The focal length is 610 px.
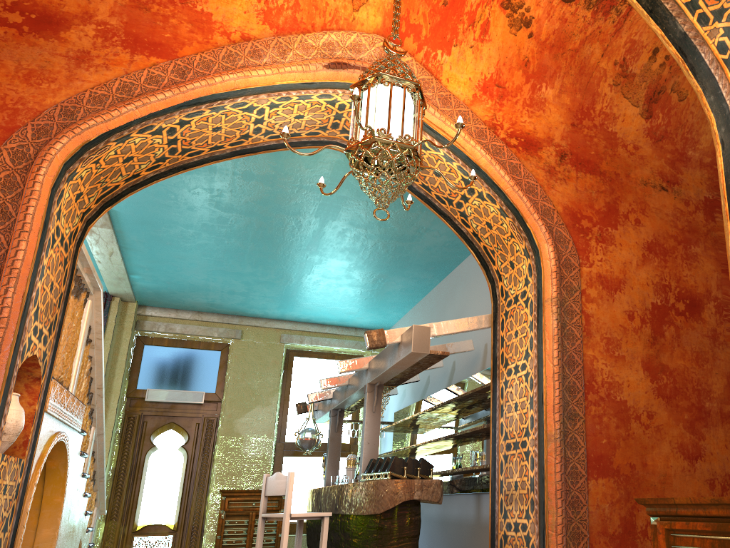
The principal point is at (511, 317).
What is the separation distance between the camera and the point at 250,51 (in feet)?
15.0

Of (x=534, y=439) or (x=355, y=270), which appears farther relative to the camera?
(x=355, y=270)

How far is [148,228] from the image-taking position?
7.78 metres

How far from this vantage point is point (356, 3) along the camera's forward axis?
484 centimetres

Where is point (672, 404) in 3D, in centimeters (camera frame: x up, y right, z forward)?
(-80, 149, 556)

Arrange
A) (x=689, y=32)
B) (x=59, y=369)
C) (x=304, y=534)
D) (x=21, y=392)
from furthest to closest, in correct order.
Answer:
(x=304, y=534) → (x=59, y=369) → (x=21, y=392) → (x=689, y=32)

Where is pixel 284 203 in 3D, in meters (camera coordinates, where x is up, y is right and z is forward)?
(1.35, -2.70, 7.17)

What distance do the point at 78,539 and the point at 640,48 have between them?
25.0ft

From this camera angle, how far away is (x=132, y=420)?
10.5m

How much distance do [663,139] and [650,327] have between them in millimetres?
2036

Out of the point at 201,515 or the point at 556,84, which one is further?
the point at 201,515

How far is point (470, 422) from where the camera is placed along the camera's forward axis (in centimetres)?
783

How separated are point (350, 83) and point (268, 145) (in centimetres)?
109

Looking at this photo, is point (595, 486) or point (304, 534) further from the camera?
point (304, 534)

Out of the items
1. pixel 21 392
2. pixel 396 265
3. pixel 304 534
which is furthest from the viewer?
pixel 304 534

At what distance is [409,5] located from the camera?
16.3 ft

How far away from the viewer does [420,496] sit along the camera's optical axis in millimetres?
5601

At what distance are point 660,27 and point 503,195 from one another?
2198 millimetres

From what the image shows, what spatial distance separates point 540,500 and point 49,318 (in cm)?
383

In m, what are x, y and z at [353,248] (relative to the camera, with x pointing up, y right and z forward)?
(0.96, -2.22, 8.50)

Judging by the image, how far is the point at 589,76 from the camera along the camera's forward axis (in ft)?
18.9

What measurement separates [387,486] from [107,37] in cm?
410

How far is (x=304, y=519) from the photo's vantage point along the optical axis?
5.79m
